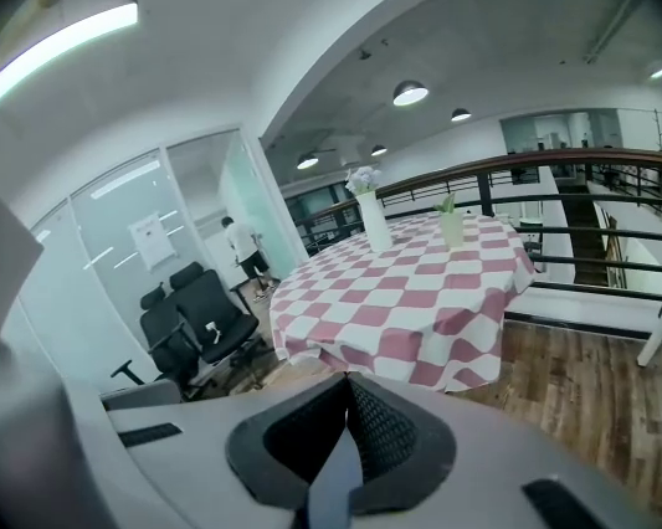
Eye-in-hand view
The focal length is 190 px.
Taking depth into account, pixel (220, 314) and the table at pixel (411, 292) are 5.7 feet apart.
Taking depth into account, pixel (409, 183) and pixel (333, 155) are 15.9 feet apart.
Taking depth into account, pixel (263, 170) and pixel (219, 371) are 7.6 feet apart.
Taking depth into account, pixel (471, 138) and pixel (452, 117) are 2.6 feet apart.
The depth of pixel (471, 138) minus the depth of pixel (263, 170) comes out to 5.7 feet.
Depth-wise, of pixel (409, 183) and the table at pixel (411, 292), the nearer is the table at pixel (411, 292).
